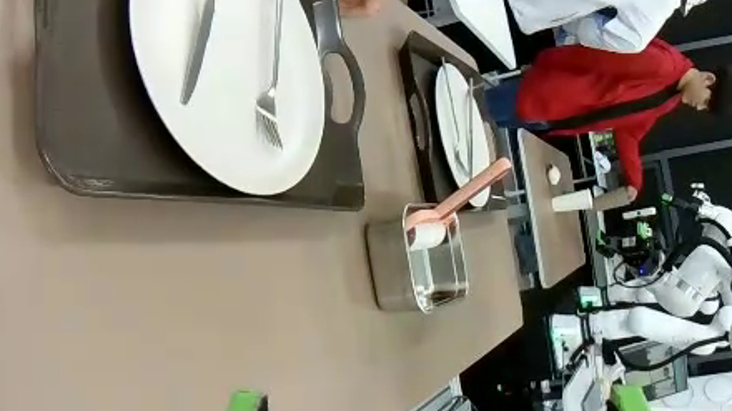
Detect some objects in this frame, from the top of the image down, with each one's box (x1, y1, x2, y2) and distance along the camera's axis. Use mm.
1. dark gray tray: [399, 33, 507, 211]; 940 mm
2. white plate: [434, 63, 491, 208]; 1022 mm
3. pink handled utensil: [404, 158, 512, 231]; 710 mm
4. white cup: [551, 188, 594, 213]; 2658 mm
5. square metal container: [366, 205, 469, 313]; 657 mm

